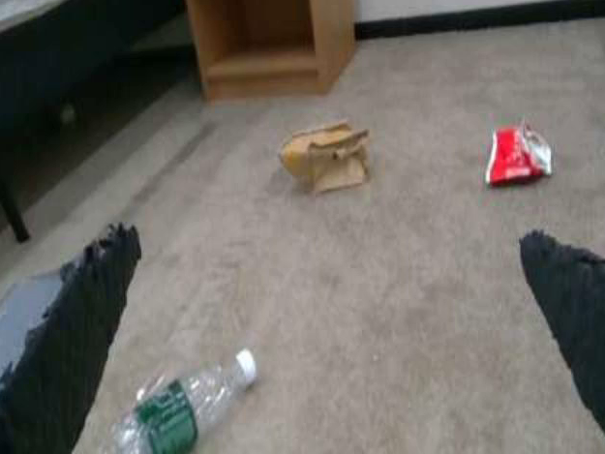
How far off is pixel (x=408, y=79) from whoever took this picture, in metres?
1.30 metres
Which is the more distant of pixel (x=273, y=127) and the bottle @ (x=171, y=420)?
pixel (x=273, y=127)
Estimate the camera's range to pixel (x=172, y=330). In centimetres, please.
73 centimetres
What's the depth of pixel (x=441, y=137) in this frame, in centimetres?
103 centimetres
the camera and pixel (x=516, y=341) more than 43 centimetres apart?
yes
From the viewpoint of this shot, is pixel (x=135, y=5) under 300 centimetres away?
yes
